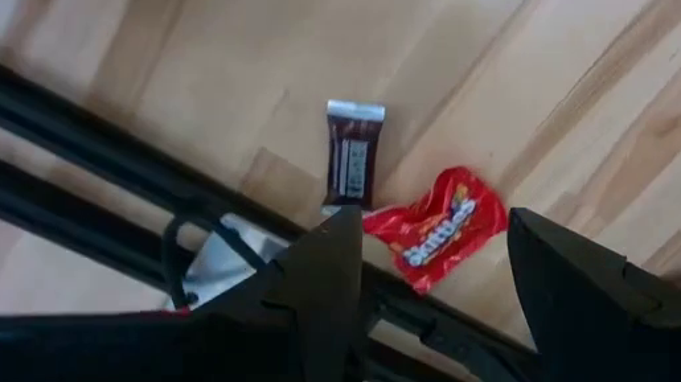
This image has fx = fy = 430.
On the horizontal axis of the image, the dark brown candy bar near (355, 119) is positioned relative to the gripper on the left.
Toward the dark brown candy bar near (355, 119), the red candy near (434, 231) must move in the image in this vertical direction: up.
